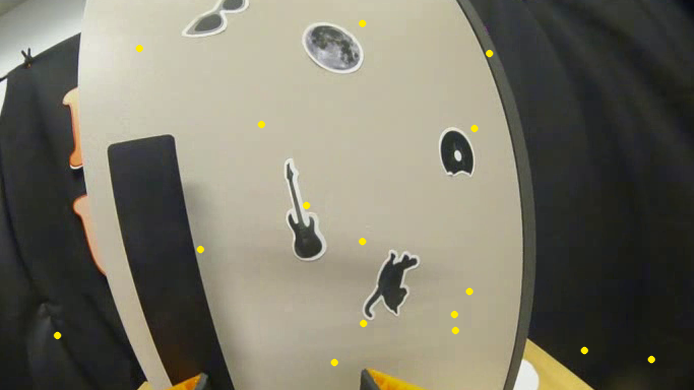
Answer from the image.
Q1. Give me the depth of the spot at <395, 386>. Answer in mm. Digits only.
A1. 121

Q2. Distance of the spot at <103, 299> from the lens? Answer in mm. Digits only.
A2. 723

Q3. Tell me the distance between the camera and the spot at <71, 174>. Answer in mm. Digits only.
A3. 689

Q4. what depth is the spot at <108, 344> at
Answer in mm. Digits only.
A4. 742

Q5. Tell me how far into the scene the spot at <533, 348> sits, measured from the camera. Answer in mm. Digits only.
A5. 794

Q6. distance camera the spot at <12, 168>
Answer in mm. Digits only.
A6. 624

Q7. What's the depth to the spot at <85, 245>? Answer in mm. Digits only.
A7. 706

